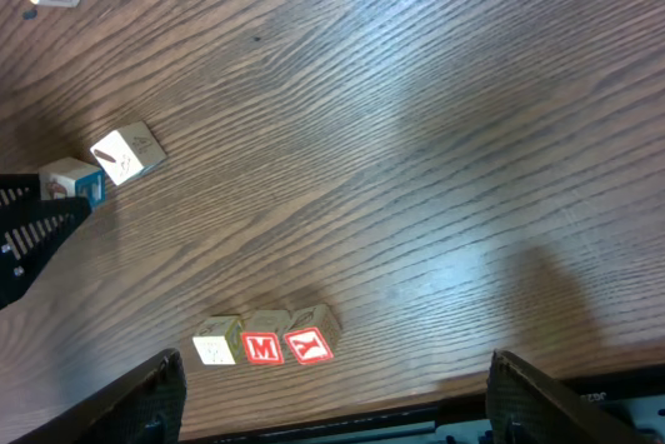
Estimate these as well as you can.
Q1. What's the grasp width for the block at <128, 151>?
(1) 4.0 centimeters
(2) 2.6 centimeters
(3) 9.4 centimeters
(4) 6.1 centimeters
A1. 1

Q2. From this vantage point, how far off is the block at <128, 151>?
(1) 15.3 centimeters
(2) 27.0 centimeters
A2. 2

